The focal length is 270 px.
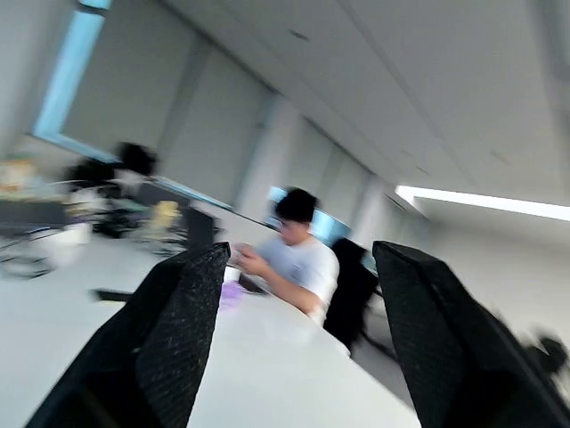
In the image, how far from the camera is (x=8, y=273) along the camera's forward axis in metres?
0.48

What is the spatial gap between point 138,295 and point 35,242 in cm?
82.8

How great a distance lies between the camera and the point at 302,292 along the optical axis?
3.504 ft

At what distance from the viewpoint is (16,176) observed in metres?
0.88

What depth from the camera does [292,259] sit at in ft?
4.09

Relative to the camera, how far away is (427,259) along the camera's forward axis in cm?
7.4

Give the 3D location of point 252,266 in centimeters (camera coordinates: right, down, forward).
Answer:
(-17.6, 14.7, 112.8)

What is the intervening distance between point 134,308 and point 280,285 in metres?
1.05

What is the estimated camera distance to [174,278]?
6.6cm

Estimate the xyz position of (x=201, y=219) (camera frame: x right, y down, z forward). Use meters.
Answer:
(-0.311, -0.038, 0.901)

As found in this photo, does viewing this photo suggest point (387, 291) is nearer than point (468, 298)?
No

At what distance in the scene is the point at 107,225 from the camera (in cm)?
98.8

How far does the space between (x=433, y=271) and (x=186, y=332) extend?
0.212 ft

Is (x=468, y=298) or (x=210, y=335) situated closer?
(x=468, y=298)

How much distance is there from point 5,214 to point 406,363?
0.93 m

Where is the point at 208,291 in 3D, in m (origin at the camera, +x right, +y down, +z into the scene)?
(-0.027, 0.019, 0.084)

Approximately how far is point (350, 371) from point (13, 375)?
25.37 inches

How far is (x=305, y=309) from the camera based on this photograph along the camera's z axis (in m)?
1.05

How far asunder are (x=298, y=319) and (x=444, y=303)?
3.089ft

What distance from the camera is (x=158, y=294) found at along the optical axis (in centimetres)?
6.2
